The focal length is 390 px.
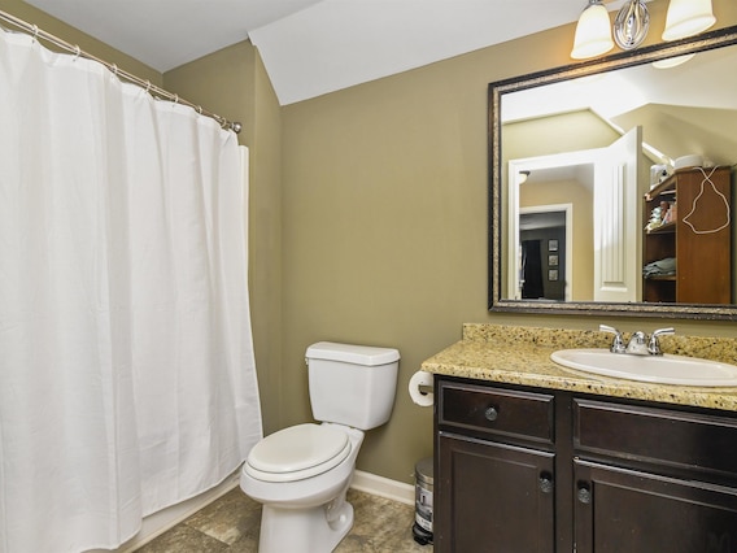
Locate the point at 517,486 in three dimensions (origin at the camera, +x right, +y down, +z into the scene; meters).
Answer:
(0.45, 0.63, 1.18)

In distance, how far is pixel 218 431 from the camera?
1849mm

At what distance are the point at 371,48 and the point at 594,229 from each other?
1302 mm

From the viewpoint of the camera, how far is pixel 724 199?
134cm

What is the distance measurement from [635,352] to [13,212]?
2.07 m

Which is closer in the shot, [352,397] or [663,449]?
[663,449]

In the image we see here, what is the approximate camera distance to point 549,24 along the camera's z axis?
5.18 ft

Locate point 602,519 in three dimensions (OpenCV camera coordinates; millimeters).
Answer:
(639, 665, 1078)

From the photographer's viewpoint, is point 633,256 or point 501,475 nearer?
point 501,475

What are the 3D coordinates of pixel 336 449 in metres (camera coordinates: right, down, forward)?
(-0.13, 0.68, 1.52)

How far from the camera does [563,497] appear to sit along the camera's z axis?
1.13 metres

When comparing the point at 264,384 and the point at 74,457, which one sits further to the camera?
the point at 264,384

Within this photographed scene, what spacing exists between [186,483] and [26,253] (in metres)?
1.14

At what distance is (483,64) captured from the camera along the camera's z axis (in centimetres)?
172

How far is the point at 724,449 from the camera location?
0.96 m

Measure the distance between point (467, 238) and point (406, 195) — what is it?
369 mm

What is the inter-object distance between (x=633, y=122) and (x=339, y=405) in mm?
1667

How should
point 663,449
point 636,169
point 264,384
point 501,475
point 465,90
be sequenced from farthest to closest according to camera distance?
point 264,384 → point 465,90 → point 636,169 → point 501,475 → point 663,449

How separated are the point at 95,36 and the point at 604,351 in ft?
8.99

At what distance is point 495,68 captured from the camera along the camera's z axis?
5.58 feet

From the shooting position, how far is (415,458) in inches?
75.3

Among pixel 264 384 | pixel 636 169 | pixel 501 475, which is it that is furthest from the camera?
pixel 264 384

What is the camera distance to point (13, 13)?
64.2 inches
